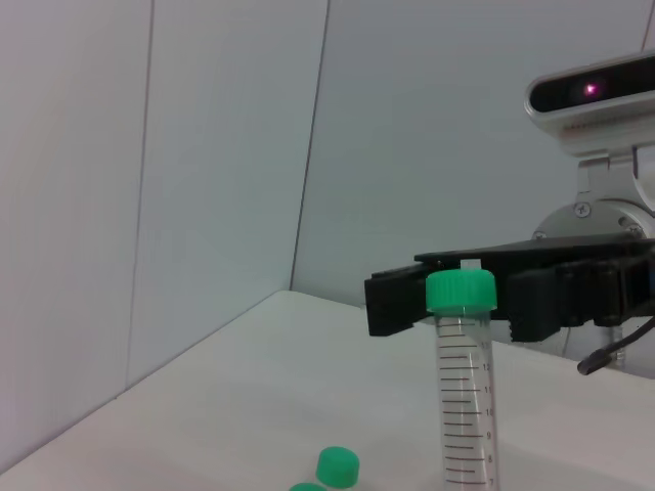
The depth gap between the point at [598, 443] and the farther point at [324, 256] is 0.271 metres.
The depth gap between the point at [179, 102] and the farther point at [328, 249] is 0.342 metres.
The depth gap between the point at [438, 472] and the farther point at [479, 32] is 0.233 metres.
